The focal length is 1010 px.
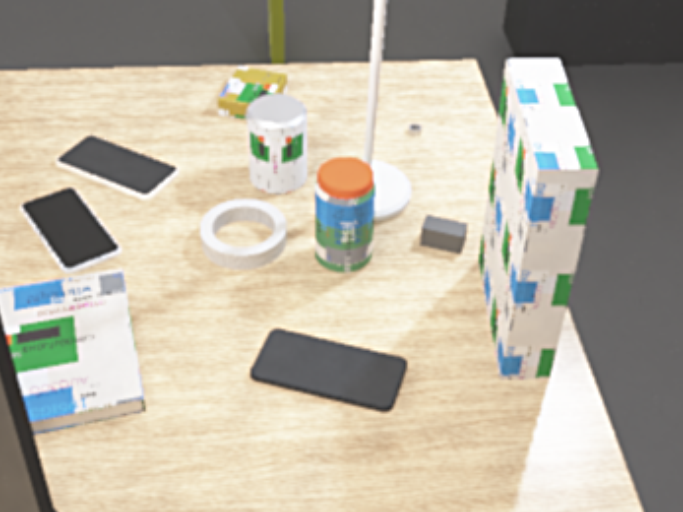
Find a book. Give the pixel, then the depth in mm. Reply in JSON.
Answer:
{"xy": [73, 349], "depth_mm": 1067}

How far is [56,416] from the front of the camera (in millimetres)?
1002

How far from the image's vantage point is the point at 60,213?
1.245 metres

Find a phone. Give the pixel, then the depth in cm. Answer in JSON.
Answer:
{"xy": [329, 369], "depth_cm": 106.7}

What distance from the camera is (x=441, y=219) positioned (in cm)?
121.9

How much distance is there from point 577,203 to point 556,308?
5.30 inches

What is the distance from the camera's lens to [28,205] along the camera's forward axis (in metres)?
1.255

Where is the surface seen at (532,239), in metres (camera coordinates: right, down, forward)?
(0.180, -0.016, 0.935)

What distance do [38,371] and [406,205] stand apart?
48.4cm

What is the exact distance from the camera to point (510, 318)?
3.304ft

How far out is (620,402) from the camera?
219.4 centimetres

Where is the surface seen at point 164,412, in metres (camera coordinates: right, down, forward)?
(-0.176, 0.156, 1.033)

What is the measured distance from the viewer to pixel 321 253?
1174mm

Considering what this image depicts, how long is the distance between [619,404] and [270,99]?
1.275 meters

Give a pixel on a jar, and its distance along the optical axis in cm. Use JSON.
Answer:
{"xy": [345, 213], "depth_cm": 111.9}

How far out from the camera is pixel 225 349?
43.16 inches
